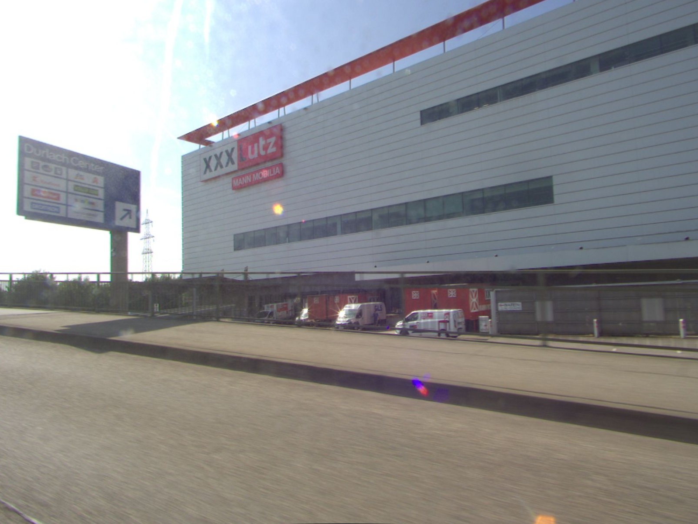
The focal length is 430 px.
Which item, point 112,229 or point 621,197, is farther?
point 621,197

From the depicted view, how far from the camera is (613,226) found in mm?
36014

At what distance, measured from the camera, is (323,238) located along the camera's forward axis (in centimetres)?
5399

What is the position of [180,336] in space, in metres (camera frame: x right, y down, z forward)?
(-3.29, 1.39, 8.29)

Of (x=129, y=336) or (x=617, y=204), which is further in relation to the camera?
(x=617, y=204)

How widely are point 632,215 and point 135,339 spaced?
1529 inches

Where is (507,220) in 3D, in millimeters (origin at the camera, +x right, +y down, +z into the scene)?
(15038, -3744, 41011)

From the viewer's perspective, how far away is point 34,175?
36.5ft

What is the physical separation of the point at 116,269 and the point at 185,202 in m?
62.8

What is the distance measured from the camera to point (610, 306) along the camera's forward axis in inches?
1026

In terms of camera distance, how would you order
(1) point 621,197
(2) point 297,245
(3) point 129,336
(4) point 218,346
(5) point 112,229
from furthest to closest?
(2) point 297,245, (1) point 621,197, (5) point 112,229, (3) point 129,336, (4) point 218,346

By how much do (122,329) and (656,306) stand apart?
27254mm

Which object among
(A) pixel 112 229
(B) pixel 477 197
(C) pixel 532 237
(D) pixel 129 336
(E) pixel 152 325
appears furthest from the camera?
(B) pixel 477 197

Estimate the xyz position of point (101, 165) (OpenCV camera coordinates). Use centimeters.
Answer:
(-745, -279, 1284)

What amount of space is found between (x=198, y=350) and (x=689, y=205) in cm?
3913

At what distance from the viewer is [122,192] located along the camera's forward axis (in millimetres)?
13368

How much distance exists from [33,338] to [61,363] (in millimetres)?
3093

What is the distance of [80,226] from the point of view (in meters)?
12.5

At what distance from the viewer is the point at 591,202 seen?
3705 centimetres

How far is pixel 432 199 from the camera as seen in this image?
150 ft

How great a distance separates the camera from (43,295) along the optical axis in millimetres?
14460

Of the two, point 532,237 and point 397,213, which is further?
point 397,213

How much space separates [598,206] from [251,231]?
142 feet
